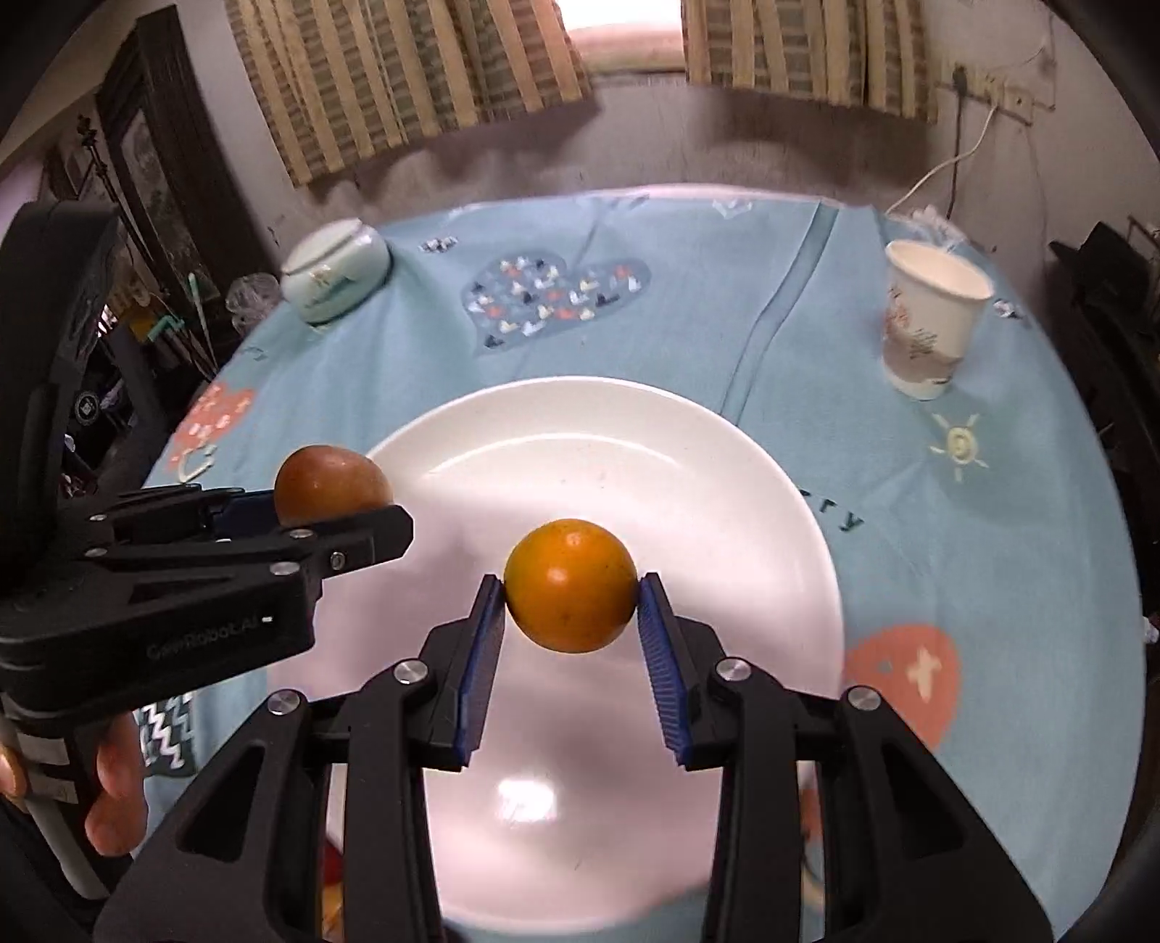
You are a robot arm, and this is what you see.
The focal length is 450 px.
The real width of the small orange fruit @ x=570, y=577 is roughly 3.6 centimeters.
Straight-line distance, the paper cup @ x=920, y=342 to the small orange fruit @ x=570, y=577: 23.9 centimeters.
The photo places the paper cup at a depth of 19.1 centimeters.
Measured from the camera, the small orange fruit @ x=570, y=577 is 11.1 centimeters away.
